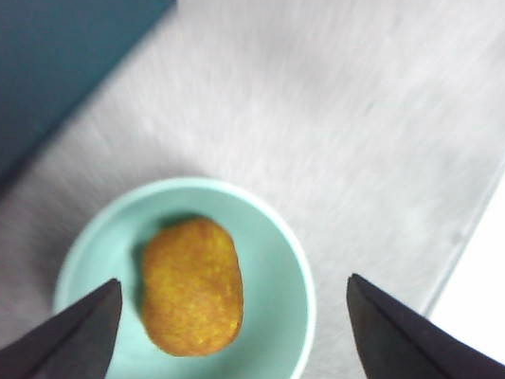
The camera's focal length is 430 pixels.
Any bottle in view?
No.
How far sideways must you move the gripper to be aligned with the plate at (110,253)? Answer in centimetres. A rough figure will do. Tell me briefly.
From here, 7 centimetres to the left.
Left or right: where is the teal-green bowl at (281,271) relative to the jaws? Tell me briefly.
It's right for the teal-green bowl at (281,271).
